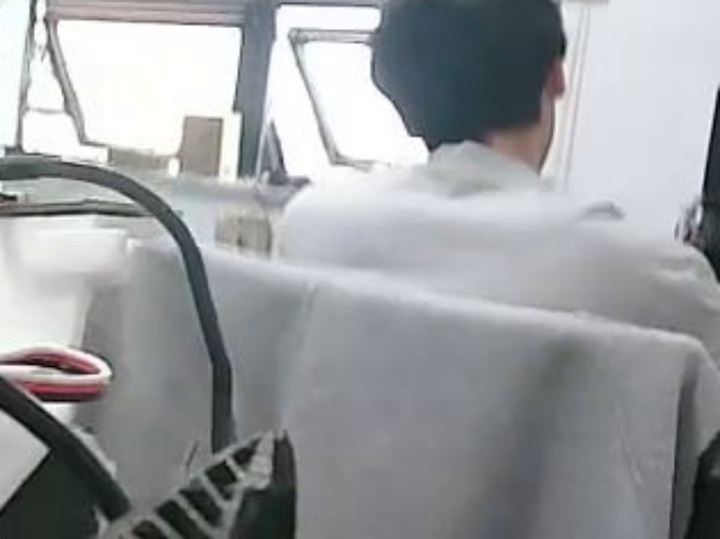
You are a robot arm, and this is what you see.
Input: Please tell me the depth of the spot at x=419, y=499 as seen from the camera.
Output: 58.3 cm.
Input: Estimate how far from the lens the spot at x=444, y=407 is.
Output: 58.6 cm.
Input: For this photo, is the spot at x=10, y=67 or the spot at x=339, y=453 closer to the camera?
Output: The spot at x=339, y=453.
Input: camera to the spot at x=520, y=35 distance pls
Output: 86.1 cm.
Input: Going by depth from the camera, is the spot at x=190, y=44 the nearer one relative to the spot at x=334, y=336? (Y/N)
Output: N.
